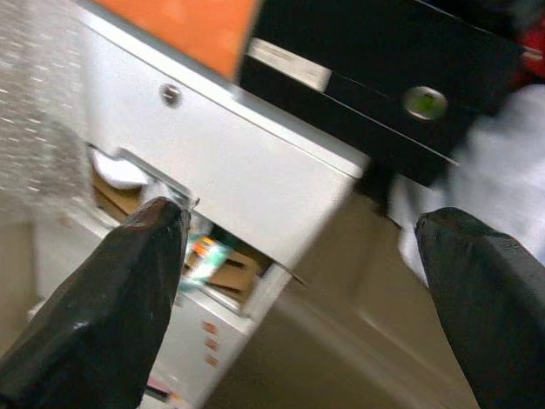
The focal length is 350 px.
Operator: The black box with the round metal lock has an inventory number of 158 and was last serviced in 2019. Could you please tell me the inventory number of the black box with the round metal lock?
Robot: The inventory number of the black box is 158.
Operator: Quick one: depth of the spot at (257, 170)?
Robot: 15.3 inches
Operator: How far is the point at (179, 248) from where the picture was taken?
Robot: 3.5 inches
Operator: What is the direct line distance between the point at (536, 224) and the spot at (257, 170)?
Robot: 10.2 inches
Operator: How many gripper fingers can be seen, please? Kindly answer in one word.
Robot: Two
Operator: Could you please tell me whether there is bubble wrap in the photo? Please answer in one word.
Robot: Yes
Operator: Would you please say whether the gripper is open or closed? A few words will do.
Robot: The gripper is open.
